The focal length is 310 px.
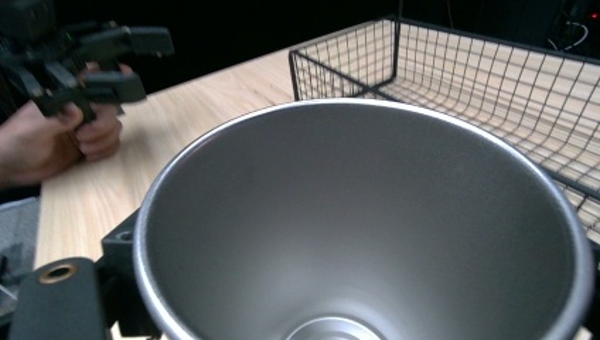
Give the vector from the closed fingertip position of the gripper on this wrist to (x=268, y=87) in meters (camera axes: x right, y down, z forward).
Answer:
(-0.053, -0.123, 0.320)

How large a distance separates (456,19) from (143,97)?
62.39 inches

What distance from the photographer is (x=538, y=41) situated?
1.268 m

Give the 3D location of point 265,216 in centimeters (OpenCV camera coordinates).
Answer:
(-1.1, 1.4, 9.6)

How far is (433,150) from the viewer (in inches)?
3.20

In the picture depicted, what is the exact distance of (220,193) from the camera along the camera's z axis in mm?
82

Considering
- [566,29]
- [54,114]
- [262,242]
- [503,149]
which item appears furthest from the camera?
[566,29]

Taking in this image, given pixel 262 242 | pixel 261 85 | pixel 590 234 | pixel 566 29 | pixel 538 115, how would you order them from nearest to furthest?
pixel 262 242, pixel 590 234, pixel 538 115, pixel 261 85, pixel 566 29

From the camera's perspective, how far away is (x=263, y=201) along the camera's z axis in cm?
9.5

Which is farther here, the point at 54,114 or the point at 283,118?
the point at 54,114

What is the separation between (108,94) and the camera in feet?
0.780

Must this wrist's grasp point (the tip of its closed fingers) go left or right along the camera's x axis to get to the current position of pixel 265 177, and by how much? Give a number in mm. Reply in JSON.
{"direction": "left", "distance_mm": 19}

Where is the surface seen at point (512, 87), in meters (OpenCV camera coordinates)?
(0.243, -0.094, 0.348)

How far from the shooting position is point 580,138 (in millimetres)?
267

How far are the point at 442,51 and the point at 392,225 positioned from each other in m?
0.441

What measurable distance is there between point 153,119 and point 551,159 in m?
0.428

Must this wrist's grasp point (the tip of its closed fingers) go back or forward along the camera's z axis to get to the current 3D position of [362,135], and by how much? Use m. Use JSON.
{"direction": "back", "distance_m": 0.023}

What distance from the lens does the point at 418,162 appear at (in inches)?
3.36

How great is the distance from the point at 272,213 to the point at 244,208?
1.1 cm

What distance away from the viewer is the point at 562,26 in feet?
4.407

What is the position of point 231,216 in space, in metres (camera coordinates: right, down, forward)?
(-0.019, 0.013, 0.087)

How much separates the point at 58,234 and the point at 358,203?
0.901 ft

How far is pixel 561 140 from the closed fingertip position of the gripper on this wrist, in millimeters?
273

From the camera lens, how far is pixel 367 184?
0.098 meters

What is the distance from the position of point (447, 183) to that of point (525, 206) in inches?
0.78

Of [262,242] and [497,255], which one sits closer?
[497,255]

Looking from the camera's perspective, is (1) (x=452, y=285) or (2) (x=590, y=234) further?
(2) (x=590, y=234)
